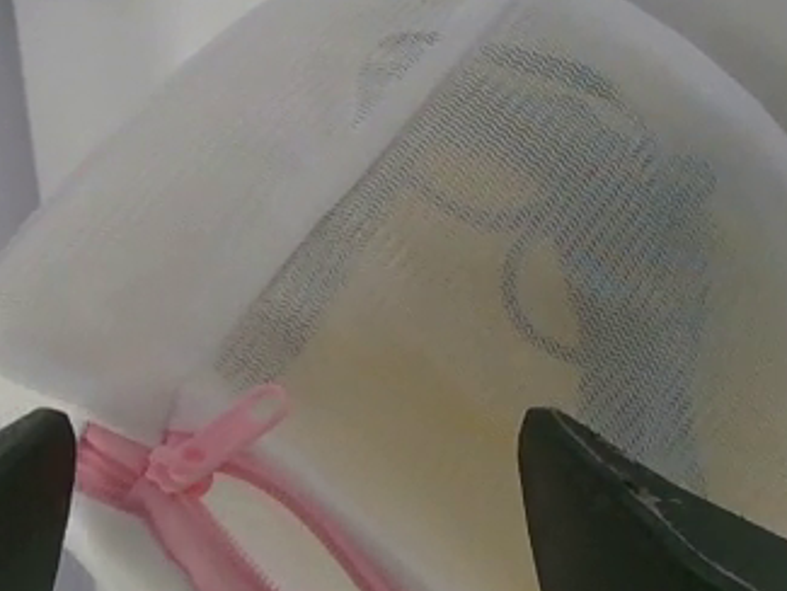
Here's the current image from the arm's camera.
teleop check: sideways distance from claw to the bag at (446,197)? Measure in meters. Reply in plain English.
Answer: For the fingers to line up with the bag at (446,197), the hand should shift 0.027 m right.
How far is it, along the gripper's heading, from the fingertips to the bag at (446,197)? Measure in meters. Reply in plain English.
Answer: Looking down the gripper's axis, the fingertips are behind the bag at (446,197) by 0.043 m.
